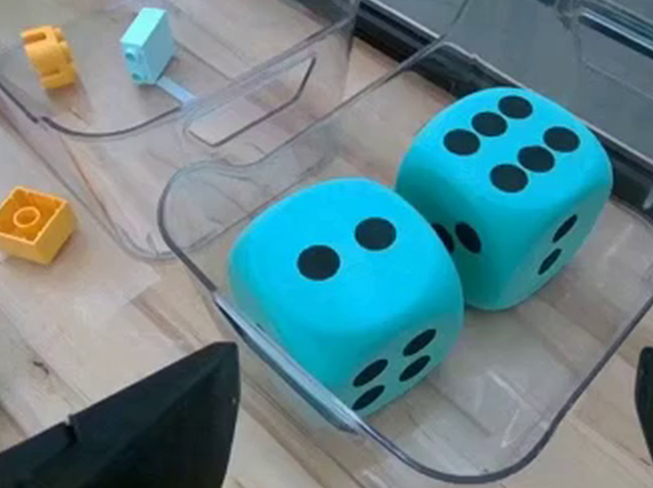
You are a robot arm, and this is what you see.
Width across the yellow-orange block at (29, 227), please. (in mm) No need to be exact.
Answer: 38 mm
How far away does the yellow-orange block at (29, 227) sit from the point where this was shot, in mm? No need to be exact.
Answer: 347 mm
